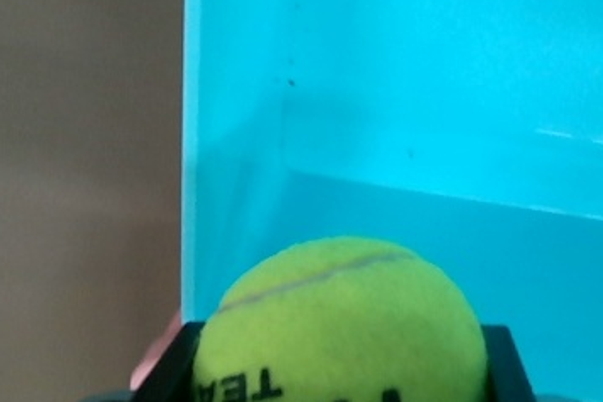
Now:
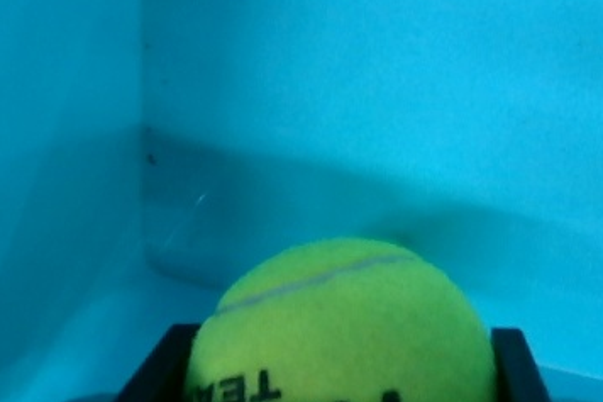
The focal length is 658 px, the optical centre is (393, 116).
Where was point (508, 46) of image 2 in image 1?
out of view
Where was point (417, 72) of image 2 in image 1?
[478, 12]
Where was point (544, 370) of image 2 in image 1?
[558, 214]
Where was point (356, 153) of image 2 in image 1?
[435, 69]
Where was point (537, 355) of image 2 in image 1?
[553, 204]
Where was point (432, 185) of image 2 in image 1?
[485, 88]
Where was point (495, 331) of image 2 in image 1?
on the gripper
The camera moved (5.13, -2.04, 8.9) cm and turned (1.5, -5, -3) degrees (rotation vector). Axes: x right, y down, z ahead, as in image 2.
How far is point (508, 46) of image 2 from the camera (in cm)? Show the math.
Same point in image 1: out of view, so can't triangulate
Estimated depth ≈ 15.7 cm
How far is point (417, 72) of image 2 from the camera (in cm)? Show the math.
Same point in image 1: (478, 12)
Lens distortion: small
Corrected for the turn = (478, 12) rotated by (-1.5, 5, 3) degrees = (542, 34)
Shift in x = 542 - 417 = 125 px
Pixels from centre = 542 - 393 = 149 px
Depth = (focal length · move right - pixels from centre · move ahead) / shift = (658 · 5.13 - 149 · 8.9) / 125 = (3375.54 - 1326.1) / 125 = 2049.44 / 125 = 16.4 cm
